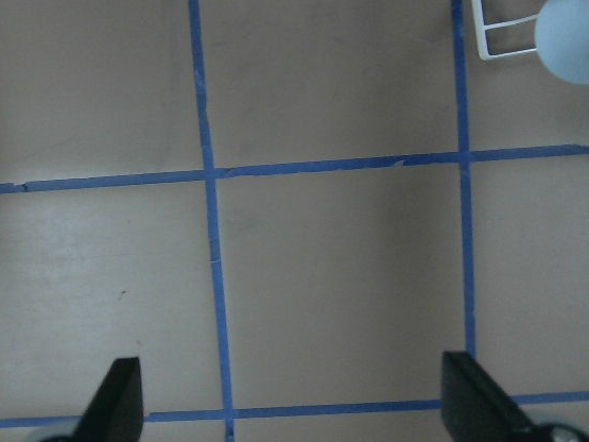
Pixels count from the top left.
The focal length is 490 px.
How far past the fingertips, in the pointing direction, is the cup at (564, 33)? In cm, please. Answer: Around 22.7 cm forward.
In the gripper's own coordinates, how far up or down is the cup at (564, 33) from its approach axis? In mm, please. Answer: It's 149 mm up in the gripper's frame.
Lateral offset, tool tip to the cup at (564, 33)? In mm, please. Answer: 222 mm right, approximately.
